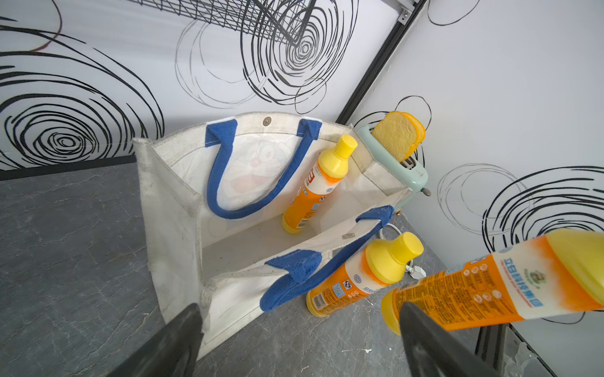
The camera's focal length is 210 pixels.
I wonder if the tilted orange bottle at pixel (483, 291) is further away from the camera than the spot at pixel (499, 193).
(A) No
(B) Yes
(A) No
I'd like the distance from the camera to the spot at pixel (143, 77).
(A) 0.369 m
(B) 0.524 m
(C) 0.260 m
(A) 0.369 m
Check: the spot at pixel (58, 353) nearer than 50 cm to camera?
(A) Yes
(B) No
(A) Yes
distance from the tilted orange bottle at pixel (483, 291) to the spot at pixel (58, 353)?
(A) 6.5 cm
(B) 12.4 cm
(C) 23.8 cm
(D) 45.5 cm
(D) 45.5 cm
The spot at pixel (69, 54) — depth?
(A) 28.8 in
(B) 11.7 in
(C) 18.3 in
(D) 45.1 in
(B) 11.7 in
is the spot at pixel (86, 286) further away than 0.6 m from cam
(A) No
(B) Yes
(A) No
